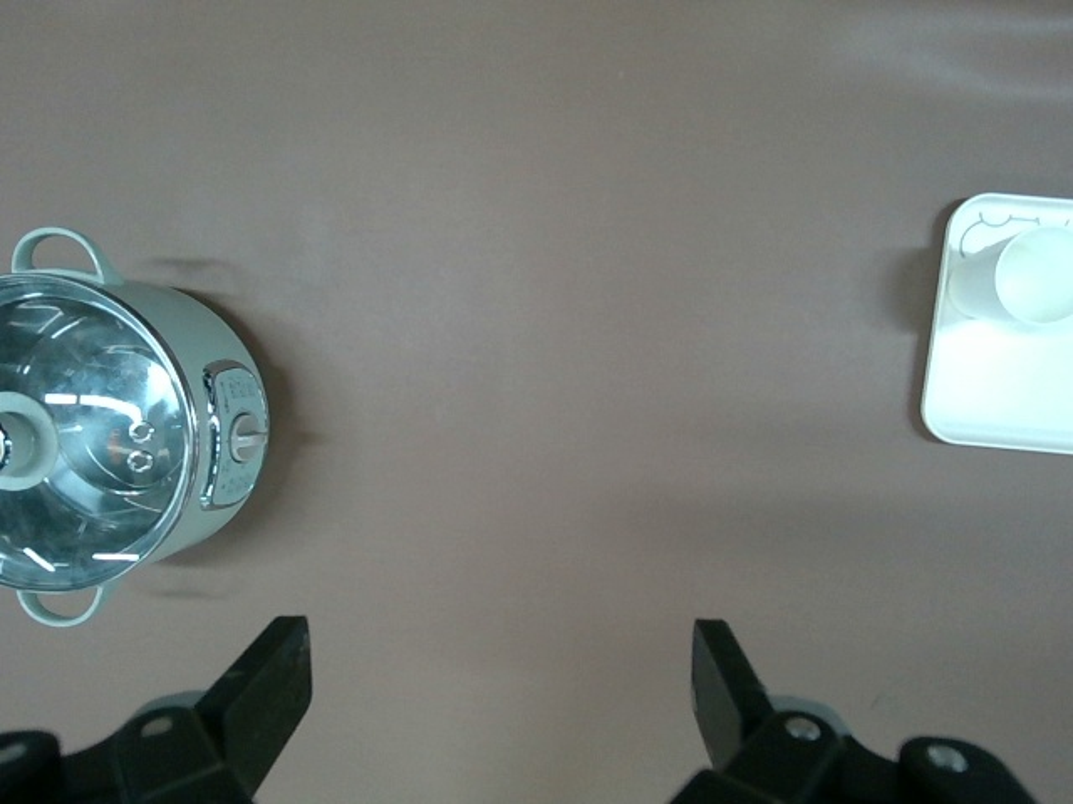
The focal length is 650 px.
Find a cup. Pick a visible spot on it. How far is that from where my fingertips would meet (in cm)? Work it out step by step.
Where the fingertips would meet: at (501, 654), depth ~ 16.4 cm
Cup: at (1035, 277), depth ~ 50.1 cm
Ahead = object depth - fingertip depth = 50.1 - 16.4 = 33.7 cm
Right of the fingertips ~ 39.4 cm
Down from the fingertips ~ -16.5 cm
Straight-line distance = sqrt(ahead**2 + right**2 + down**2) = sqrt(33.7**2 + 39.4**2 + (-16.5)**2) = 54.4 cm
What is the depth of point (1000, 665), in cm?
60.5
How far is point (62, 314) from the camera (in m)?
0.514
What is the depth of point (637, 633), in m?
0.616
